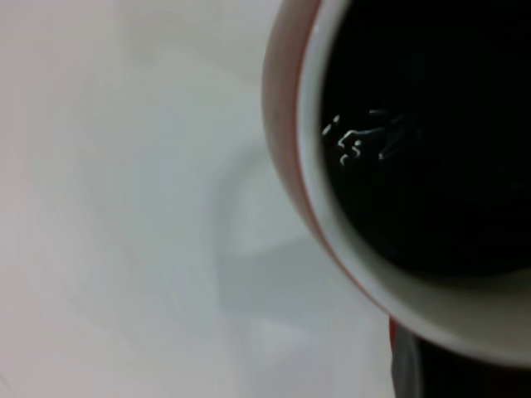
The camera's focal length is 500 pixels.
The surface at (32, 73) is 0 millimetres above the work surface.
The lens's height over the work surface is 175 millimetres.
